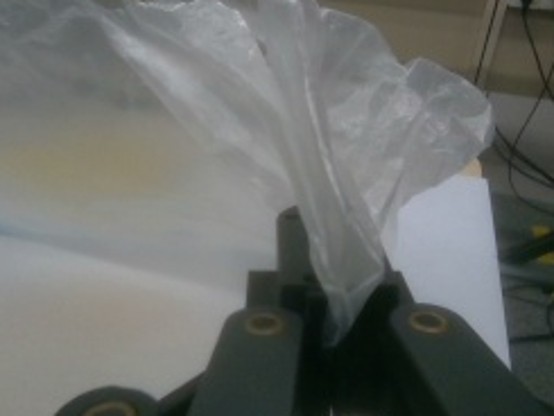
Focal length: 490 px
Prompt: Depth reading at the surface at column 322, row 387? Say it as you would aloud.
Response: Eight centimetres.

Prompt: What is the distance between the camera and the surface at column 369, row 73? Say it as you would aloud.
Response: Sixteen centimetres.

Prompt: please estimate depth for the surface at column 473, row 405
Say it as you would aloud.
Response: Five centimetres.

